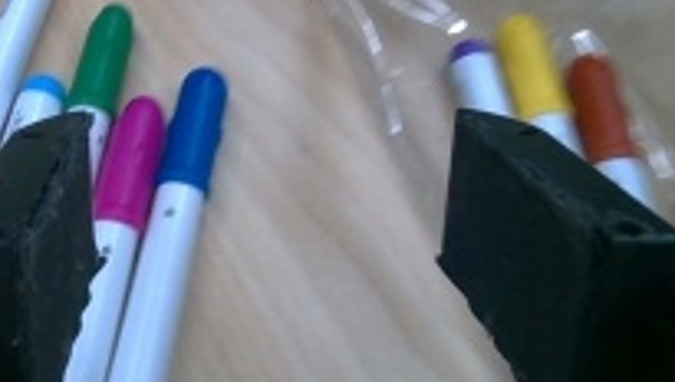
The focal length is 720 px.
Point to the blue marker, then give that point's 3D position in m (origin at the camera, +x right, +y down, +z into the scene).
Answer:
(149, 274), at (-0.052, 0.023, 0.197)

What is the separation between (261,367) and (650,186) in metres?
0.151

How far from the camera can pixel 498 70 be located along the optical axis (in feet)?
0.893

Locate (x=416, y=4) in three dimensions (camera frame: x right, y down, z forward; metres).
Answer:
(0.031, -0.074, 0.287)

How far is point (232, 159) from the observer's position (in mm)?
235

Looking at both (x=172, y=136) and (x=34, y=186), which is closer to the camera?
(x=34, y=186)

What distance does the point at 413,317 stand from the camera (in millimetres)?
225

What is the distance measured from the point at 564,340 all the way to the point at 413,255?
153mm

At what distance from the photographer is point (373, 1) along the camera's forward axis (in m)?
0.284

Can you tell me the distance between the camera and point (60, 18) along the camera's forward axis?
245 mm

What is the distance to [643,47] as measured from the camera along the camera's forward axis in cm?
30.4

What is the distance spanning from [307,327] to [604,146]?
0.386ft

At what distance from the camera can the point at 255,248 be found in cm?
22.3

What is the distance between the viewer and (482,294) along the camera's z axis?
98 mm

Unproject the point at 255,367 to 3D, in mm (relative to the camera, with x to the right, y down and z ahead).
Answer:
(-24, 49, 207)

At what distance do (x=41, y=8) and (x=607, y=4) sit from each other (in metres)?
0.228

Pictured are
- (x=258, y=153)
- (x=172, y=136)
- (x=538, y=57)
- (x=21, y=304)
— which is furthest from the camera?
(x=538, y=57)
